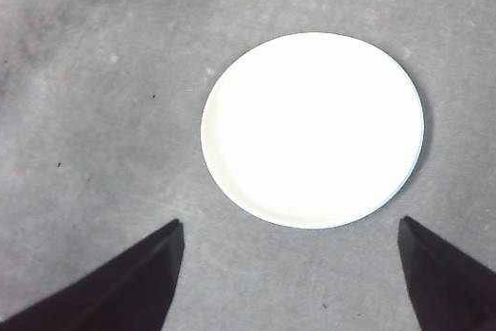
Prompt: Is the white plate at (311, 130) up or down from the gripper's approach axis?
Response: Shift down.

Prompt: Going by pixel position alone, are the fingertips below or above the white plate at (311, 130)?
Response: In the picture, the fingertips are below the white plate at (311, 130).

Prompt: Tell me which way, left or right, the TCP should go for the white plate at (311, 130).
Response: I'd say right.

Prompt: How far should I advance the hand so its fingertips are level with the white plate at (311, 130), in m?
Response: It's 0.290 m.

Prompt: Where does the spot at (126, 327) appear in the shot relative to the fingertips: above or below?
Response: In the shot, the spot at (126, 327) is below the fingertips.

